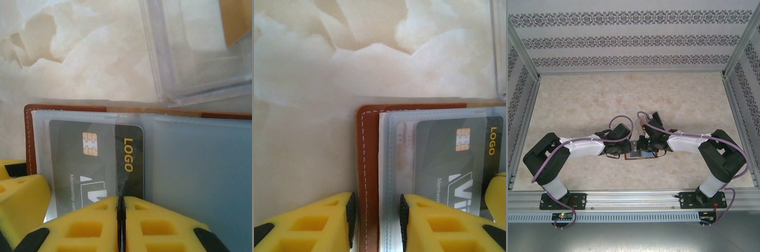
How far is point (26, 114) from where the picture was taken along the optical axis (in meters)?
0.121

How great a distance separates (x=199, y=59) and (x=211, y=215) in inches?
2.37

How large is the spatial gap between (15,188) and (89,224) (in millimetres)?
46

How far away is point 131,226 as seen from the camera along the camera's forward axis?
0.212ft

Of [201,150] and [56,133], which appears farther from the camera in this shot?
[56,133]

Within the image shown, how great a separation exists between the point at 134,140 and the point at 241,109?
0.042 m

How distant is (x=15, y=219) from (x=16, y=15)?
0.371ft

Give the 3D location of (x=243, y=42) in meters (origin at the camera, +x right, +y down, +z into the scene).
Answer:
(0.039, -0.028, 0.070)

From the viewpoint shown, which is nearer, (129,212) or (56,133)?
(129,212)

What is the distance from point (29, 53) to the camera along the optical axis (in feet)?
0.397

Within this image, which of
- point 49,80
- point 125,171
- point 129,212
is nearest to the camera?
point 129,212

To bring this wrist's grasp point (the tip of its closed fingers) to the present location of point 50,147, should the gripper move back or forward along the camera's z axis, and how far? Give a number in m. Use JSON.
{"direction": "forward", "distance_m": 0.021}

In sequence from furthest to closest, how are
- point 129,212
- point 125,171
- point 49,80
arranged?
point 49,80
point 125,171
point 129,212

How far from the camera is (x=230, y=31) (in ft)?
0.220

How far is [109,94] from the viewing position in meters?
0.099

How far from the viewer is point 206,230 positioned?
62 millimetres

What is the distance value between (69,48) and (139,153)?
0.065 m

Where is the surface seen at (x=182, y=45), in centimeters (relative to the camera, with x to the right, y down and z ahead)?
(2.2, -3.1, 8.0)

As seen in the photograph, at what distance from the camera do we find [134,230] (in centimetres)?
6.2

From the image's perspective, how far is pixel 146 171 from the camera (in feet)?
0.296

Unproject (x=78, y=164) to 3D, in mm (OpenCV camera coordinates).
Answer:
(-24, 20, 106)

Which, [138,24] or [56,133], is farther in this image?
[56,133]

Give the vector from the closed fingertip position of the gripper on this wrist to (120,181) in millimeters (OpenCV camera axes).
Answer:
(-1, -11, 2)

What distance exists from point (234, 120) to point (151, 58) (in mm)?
40

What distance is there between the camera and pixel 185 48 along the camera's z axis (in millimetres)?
79

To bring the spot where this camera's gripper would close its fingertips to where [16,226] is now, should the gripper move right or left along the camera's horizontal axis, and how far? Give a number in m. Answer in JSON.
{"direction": "left", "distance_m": 0.046}

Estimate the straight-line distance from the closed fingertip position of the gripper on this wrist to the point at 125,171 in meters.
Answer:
0.016
